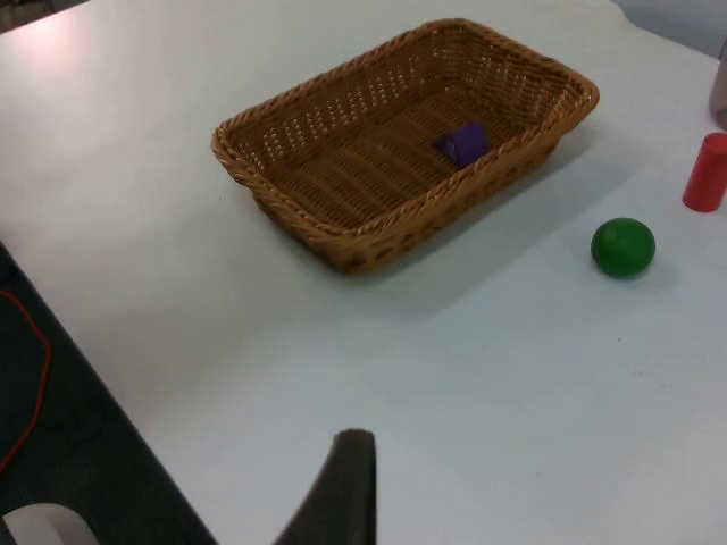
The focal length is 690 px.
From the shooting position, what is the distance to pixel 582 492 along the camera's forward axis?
16.28 inches

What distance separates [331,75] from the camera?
0.627 metres

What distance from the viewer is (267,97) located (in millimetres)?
723

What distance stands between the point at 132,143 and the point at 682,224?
50.2 centimetres

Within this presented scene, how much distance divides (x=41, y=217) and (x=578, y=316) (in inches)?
17.91

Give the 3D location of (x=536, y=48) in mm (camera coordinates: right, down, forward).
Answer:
(191, -268, 765)

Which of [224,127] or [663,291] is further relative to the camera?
[224,127]

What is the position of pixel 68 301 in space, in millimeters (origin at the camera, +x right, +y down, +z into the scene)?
(-226, 7, 538)

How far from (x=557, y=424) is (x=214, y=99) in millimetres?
487

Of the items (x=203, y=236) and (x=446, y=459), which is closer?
(x=446, y=459)

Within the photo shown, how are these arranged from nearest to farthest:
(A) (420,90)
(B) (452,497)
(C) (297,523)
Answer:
(C) (297,523)
(B) (452,497)
(A) (420,90)

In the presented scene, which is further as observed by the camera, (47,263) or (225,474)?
(47,263)

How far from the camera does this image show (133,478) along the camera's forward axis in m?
1.243

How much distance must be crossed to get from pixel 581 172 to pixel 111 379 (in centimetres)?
42.5

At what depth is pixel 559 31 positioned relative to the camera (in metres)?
0.788

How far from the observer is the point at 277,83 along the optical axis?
0.738m

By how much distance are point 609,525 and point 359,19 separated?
2.108ft

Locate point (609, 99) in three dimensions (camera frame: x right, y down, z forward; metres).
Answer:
(0.244, -0.191, 0.690)

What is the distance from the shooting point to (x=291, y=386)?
1.555 ft

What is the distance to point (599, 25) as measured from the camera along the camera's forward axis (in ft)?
2.598

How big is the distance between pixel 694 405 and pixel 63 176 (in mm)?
558

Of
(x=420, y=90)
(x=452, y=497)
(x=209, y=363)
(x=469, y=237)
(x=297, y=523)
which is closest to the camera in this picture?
(x=297, y=523)

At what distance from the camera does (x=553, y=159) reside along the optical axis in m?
0.630
